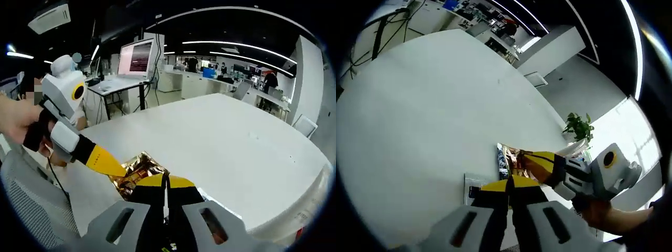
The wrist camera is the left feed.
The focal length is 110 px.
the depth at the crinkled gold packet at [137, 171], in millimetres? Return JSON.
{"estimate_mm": 125}
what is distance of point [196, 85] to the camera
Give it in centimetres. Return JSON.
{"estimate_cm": 250.0}
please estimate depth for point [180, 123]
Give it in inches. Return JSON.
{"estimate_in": 16.9}
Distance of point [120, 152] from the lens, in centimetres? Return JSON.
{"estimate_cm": 28.1}
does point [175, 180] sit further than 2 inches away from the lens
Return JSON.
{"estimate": true}
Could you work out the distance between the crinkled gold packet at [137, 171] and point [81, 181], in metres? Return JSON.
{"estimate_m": 0.190}
